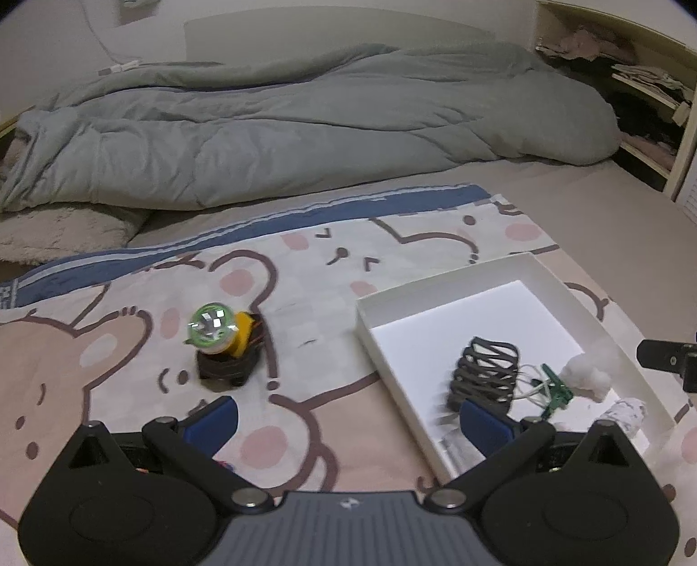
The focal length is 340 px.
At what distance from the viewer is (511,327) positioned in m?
0.390

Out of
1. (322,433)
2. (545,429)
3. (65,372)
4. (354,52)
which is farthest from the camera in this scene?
(354,52)

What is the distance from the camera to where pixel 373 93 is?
69.8cm

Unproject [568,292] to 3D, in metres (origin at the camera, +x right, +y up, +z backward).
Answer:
(0.288, -0.004, -0.376)

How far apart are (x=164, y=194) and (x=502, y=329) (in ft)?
1.919

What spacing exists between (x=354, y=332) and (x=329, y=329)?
0.028 metres

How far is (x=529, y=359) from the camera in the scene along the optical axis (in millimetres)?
354

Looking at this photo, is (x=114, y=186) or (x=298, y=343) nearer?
(x=298, y=343)

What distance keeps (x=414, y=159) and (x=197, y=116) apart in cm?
47.9

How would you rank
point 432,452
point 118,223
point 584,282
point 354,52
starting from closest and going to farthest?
point 432,452
point 584,282
point 118,223
point 354,52

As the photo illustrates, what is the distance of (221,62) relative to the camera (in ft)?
2.773

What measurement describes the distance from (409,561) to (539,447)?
0.052 meters

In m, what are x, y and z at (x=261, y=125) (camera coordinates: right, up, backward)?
(-0.177, 0.328, -0.624)

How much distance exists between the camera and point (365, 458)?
27.4 cm

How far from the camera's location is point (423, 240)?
0.511m

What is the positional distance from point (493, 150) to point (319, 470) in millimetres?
840

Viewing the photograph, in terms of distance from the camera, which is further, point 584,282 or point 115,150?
point 115,150

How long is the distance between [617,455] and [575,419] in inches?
12.06

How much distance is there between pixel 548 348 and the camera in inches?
14.37

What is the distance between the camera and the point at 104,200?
0.479m

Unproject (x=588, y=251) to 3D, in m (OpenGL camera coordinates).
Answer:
(0.470, 0.077, -0.538)

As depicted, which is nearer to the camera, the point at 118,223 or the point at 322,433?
the point at 322,433

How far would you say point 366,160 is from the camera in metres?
0.657
